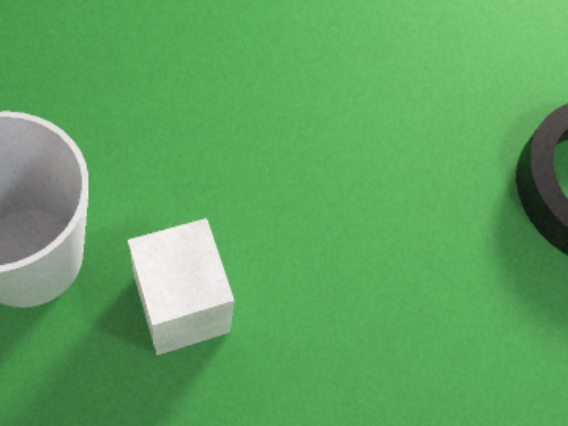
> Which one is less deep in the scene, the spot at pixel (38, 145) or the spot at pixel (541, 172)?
spot at pixel (38, 145)
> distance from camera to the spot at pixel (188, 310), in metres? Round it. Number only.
0.38
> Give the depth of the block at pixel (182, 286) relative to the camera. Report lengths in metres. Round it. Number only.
0.38
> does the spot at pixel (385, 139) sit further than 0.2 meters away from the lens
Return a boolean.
true
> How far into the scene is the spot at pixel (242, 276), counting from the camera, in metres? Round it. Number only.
0.44
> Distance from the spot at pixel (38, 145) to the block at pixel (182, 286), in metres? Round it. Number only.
0.10
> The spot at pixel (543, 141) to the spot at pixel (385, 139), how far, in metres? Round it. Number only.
0.09
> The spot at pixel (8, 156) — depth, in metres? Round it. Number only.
0.40
